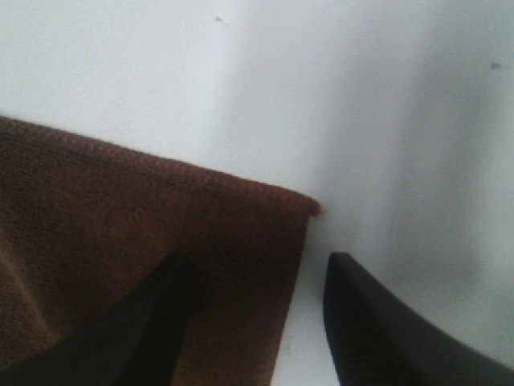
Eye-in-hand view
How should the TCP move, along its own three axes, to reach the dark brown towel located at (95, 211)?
About 4.6 cm to the left, 2.3 cm up and 0.2 cm forward.
